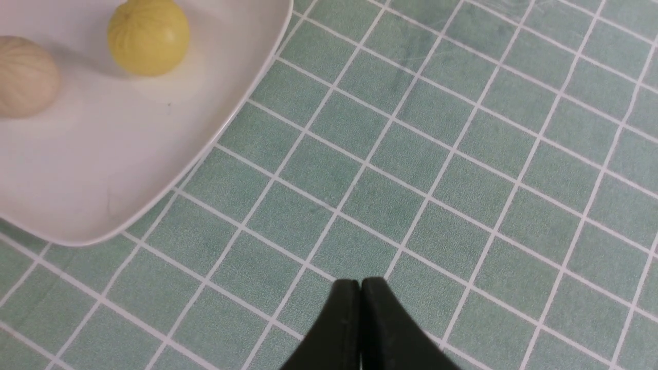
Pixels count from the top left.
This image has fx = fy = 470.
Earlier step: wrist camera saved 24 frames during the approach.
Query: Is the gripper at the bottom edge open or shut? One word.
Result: Shut
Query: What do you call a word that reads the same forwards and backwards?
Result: A palindrome
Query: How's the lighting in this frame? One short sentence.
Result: It's fairly soft and even, with no harsh shadows.
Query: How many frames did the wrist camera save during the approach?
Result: 24 frames
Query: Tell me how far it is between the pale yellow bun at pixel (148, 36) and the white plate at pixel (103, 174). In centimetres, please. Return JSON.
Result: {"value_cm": 9.5}
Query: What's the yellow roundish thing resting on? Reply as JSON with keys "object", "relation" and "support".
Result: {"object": "yellow roundish thing", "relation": "on", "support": "white dish"}
